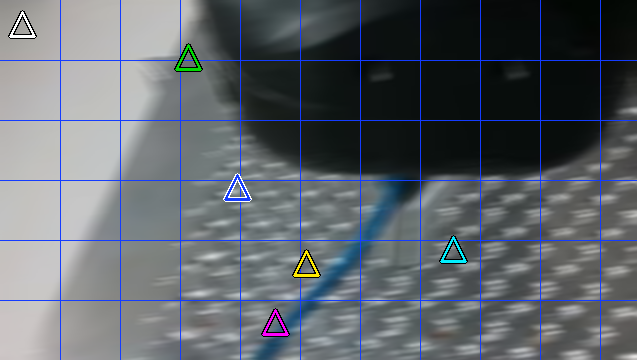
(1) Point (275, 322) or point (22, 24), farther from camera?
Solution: point (22, 24)
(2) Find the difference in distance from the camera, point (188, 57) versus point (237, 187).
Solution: 3.3 inches
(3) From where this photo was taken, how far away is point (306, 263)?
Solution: 11.0 inches
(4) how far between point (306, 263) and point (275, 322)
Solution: 1.2 inches
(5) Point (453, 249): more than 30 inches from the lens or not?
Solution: no
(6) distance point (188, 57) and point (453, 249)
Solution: 8.8 inches
